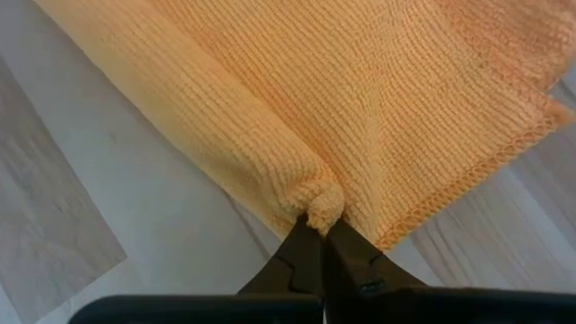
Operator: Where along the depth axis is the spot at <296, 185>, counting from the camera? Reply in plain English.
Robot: Close to 10.8 centimetres.
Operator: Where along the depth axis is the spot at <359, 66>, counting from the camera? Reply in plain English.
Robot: Close to 12.2 centimetres.
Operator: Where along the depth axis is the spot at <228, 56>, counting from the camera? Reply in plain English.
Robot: Close to 12.4 centimetres.
